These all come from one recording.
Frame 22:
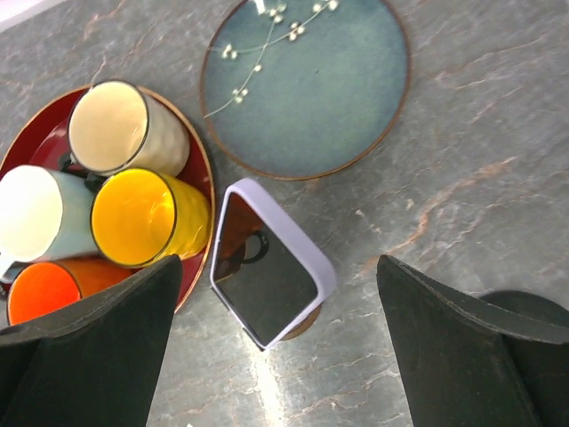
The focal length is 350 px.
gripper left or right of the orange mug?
right
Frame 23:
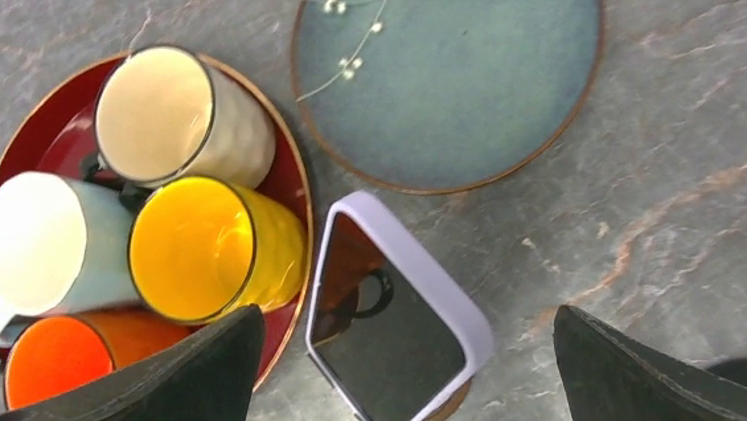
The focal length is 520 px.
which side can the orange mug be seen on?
left
